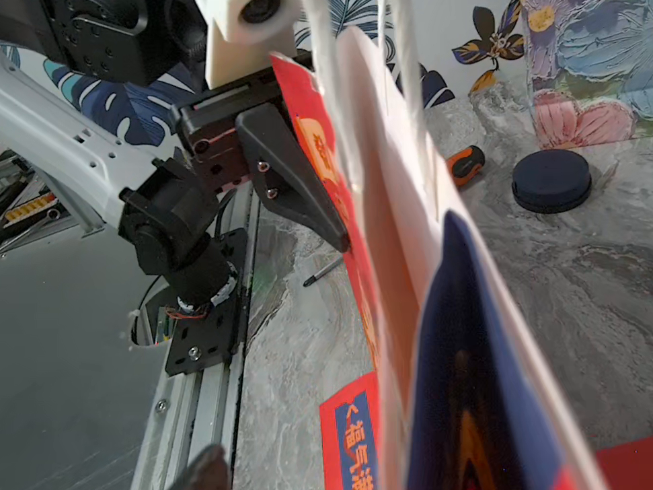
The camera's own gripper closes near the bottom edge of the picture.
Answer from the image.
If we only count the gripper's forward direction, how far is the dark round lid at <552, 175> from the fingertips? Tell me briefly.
That'd be 39 cm.

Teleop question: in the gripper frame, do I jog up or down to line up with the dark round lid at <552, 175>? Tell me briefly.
It's down in the gripper's frame.

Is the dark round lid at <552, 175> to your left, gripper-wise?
no

